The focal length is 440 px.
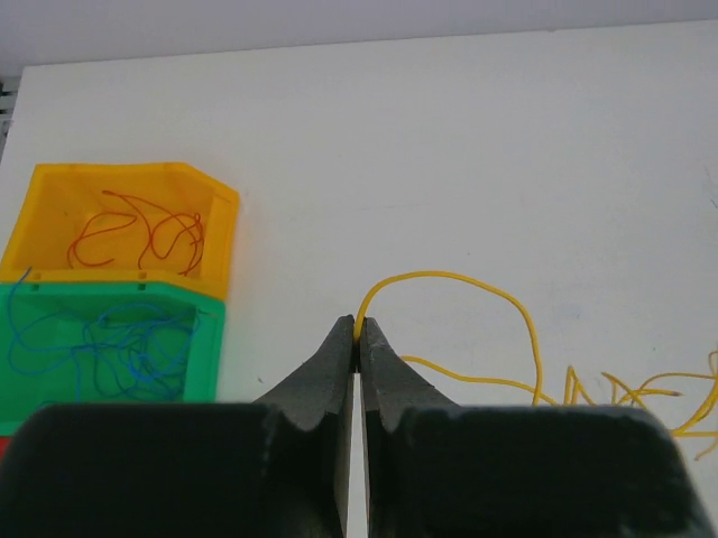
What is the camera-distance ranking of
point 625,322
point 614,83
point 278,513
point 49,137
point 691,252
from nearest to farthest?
point 278,513 → point 625,322 → point 691,252 → point 49,137 → point 614,83

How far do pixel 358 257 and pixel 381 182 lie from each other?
0.319 feet

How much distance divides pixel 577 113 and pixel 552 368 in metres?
0.33

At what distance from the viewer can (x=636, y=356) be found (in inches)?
16.79

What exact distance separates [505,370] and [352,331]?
0.33 m

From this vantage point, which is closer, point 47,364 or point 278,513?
point 278,513

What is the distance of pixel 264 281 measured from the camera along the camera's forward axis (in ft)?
1.47

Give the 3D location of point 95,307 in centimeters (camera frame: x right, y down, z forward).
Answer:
(-23.3, 2.8, 38.2)

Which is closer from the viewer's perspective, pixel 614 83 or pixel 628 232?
pixel 628 232

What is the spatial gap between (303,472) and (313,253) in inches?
16.45

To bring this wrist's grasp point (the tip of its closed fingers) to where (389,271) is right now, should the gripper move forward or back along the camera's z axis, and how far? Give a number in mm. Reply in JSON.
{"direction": "forward", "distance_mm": 305}

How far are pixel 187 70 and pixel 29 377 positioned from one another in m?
0.40

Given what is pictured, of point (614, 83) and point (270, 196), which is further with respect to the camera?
point (614, 83)

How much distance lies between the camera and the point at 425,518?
29mm

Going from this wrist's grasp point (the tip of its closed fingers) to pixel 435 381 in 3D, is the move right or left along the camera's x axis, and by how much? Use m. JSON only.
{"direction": "right", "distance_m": 0.071}

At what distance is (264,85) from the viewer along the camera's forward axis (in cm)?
54.7

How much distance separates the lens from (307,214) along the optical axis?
18.82 inches

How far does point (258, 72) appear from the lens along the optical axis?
0.56m

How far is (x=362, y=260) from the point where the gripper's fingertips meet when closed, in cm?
31.1

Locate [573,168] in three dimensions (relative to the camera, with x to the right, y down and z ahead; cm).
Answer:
(24.8, -12.6, 51.3)

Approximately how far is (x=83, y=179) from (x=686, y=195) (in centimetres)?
64.4

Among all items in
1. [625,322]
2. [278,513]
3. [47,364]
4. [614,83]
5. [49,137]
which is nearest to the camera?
[278,513]

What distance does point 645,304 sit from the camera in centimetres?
44.8

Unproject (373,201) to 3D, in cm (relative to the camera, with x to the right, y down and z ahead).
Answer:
(1.2, -8.3, 48.7)

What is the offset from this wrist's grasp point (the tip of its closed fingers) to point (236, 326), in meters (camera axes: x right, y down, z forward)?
(-0.121, 0.032, 0.279)

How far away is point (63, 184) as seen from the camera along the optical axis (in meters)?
0.41

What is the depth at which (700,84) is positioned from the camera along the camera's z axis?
22.54 inches
